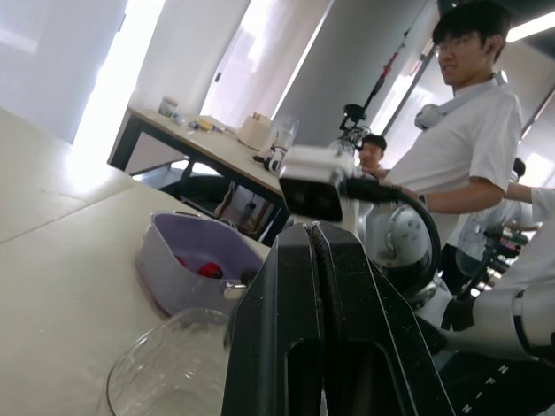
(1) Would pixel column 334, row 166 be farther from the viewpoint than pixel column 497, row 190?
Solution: No.
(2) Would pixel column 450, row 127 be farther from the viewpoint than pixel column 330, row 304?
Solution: Yes.
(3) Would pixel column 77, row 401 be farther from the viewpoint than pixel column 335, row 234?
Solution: Yes.
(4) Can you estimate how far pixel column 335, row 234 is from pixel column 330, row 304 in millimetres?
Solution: 21 mm.
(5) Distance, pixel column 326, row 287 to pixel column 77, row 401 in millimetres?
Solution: 284 mm.
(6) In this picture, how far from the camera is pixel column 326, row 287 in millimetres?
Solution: 66 mm.
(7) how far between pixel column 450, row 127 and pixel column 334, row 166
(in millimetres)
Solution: 919 mm.
